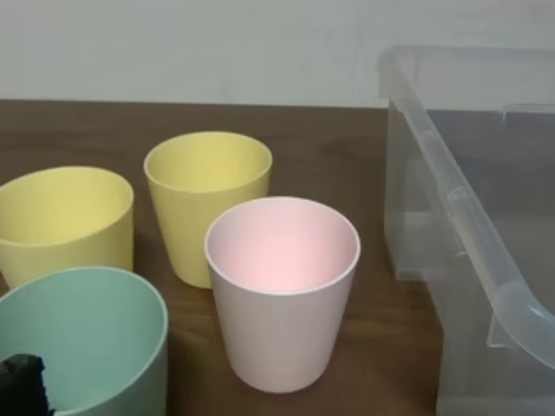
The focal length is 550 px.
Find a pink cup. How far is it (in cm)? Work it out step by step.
Location: (282, 242)
Edges: (245, 382), (296, 197)
Apparent span = sqrt((296 - 245)^2 + (382 - 197)^2) = 192 px
Physical span: about 10.0 cm
Depth = focal length * physical span / apparent span = 550 * 10.0 / 192 = 28.6 cm
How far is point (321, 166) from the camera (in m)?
0.49
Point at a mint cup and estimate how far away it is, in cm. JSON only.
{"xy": [84, 319], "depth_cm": 25.3}
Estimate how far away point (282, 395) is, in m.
0.29
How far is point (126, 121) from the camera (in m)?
0.56
